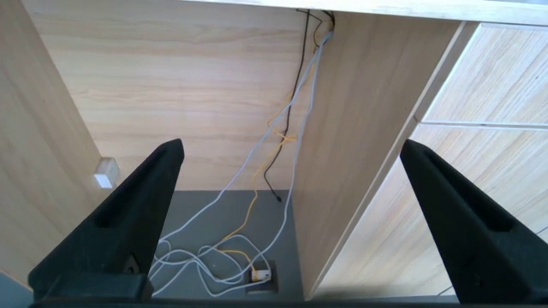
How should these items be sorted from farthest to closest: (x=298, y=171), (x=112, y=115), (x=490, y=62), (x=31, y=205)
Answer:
1. (x=298, y=171)
2. (x=112, y=115)
3. (x=31, y=205)
4. (x=490, y=62)

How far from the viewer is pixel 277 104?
0.950 m

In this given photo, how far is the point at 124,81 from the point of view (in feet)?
2.818

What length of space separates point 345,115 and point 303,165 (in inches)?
16.55

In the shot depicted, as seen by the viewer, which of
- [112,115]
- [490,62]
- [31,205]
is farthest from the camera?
[112,115]

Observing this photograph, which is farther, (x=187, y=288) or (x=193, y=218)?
(x=193, y=218)

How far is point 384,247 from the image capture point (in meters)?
0.639

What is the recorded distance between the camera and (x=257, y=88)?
901mm

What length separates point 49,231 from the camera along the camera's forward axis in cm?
79.8

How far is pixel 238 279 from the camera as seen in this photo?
104.0 cm

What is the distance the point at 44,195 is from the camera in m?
0.779

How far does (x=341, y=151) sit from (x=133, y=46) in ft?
2.060

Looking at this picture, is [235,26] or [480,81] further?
[235,26]

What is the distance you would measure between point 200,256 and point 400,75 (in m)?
0.938

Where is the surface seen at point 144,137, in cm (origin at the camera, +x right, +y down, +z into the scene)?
(-46.9, -8.4, 102.0)

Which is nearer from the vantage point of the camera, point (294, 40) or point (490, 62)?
point (490, 62)

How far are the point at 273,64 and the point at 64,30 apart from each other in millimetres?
553

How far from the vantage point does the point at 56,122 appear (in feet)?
2.670

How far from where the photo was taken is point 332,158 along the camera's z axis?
0.715m

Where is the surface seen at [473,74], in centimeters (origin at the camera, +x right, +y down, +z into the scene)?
(21.0, -9.3, 31.0)

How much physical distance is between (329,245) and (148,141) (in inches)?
28.58

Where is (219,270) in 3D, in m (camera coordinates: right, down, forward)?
(-0.208, 0.400, 1.053)

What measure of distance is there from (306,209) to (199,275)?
17.91 inches
